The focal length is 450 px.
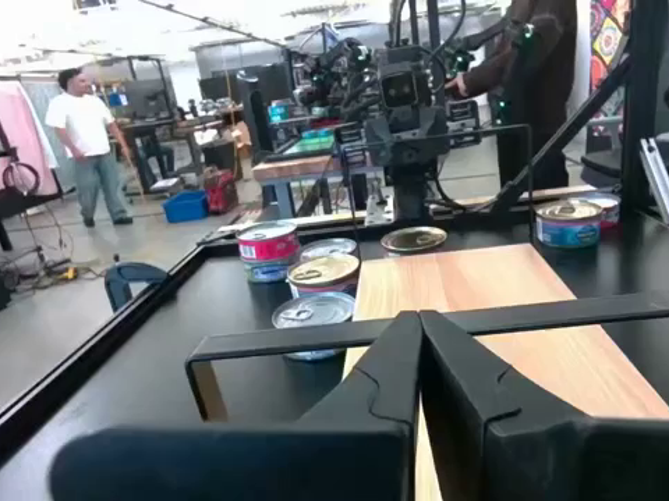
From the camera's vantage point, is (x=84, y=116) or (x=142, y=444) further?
(x=84, y=116)

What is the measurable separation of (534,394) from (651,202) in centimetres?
78.8

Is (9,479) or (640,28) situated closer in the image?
(9,479)

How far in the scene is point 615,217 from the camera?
635mm

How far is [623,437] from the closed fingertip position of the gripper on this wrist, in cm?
7.5

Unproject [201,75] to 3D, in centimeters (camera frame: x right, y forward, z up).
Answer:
(-113.9, 404.4, 151.3)

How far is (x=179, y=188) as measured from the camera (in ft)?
15.470

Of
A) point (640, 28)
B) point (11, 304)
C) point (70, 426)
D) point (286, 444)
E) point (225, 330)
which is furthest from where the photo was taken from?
point (11, 304)

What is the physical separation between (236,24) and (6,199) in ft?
8.320

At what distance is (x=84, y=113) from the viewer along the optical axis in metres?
3.955

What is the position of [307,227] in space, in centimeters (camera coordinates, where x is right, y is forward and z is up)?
(-4.8, 85.6, 4.3)

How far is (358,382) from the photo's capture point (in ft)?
0.226

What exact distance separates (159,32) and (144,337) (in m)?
4.057

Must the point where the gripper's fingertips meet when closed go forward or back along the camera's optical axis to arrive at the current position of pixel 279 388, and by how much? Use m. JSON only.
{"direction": "forward", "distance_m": 0.308}

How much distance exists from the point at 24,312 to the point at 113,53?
87.00 inches

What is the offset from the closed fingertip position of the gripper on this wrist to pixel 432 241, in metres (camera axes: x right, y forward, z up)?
(0.114, 0.502, 0.033)

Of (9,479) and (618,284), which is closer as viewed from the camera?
(9,479)

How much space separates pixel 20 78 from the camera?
4074 millimetres

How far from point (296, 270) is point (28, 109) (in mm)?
4589

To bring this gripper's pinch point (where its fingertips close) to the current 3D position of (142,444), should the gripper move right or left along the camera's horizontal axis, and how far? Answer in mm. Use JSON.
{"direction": "left", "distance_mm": 36}

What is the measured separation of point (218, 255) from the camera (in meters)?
0.818

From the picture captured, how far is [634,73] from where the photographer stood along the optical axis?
642mm

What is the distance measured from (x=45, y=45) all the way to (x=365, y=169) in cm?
439.9

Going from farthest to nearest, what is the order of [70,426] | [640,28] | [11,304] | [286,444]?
[11,304]
[640,28]
[70,426]
[286,444]

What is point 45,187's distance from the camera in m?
4.288

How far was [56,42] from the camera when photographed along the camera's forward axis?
3931 millimetres

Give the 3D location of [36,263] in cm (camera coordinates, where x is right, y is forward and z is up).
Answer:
(-254.1, 412.8, -11.6)
